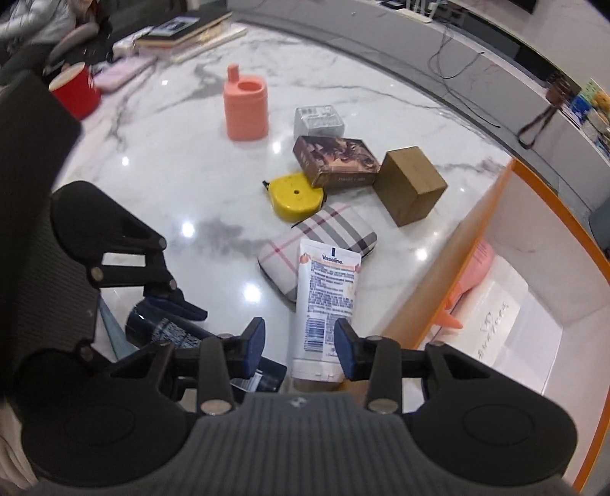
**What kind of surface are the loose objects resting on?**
A white marble-patterned tabletop

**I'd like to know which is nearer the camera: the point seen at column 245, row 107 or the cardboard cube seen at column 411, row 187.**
cardboard cube

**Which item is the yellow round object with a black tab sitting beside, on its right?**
It is next to a dark brown box with a picture on it.

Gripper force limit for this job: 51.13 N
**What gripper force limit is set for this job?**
51.13 N

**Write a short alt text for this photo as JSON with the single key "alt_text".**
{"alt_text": "A black robotic gripper over a marble-patterned table with assorted small items and an open box"}

